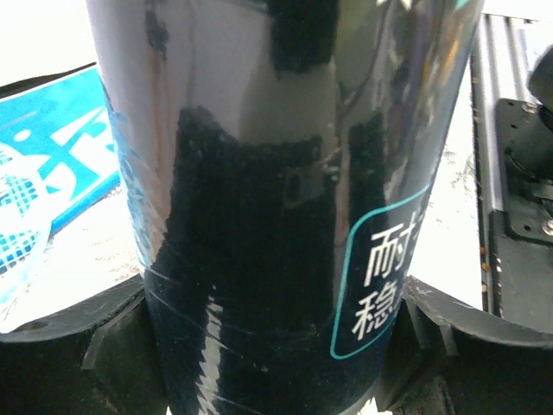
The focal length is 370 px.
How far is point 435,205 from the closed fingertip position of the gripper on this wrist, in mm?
274

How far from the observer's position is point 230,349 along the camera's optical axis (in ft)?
0.235

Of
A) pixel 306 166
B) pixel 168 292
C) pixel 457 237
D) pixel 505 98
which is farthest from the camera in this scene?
pixel 505 98

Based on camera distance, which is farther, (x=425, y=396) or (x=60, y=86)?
(x=60, y=86)

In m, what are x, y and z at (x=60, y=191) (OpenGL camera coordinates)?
(-0.216, 0.016, -0.372)

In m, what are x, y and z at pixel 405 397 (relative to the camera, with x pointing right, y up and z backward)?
(0.035, -0.051, -0.098)

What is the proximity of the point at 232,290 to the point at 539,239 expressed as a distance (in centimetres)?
37.3

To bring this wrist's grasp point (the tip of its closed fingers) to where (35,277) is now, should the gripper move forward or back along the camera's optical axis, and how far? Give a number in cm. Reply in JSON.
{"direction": "forward", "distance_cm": 18.4}

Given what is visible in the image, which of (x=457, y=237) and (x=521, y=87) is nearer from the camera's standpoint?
(x=457, y=237)

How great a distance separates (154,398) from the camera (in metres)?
0.105

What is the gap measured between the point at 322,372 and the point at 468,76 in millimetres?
524

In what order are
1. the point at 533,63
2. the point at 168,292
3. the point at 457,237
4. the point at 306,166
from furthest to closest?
the point at 533,63 > the point at 457,237 > the point at 168,292 > the point at 306,166

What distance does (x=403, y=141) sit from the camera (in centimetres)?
5.4

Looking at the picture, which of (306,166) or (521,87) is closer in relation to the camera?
(306,166)

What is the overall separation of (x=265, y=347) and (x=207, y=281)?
0.056ft

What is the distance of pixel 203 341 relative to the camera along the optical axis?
0.240 ft

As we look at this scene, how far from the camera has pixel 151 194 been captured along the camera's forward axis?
6.2 cm

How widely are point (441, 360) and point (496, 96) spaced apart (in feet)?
1.597

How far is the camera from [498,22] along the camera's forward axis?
21.92 inches

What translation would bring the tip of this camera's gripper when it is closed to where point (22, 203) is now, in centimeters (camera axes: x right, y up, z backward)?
(-24.8, 2.4, -21.5)

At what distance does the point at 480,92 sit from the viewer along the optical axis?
1.531 feet

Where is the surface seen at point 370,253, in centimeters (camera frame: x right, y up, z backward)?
(1.6, -0.8, -6.3)

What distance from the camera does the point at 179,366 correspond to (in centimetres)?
8.4

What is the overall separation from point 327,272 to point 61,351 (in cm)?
4.7

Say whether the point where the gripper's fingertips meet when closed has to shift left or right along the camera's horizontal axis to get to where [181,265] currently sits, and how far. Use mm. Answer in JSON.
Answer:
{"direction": "left", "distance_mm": 18}

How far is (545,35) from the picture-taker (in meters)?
0.536

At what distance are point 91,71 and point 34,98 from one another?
74 mm
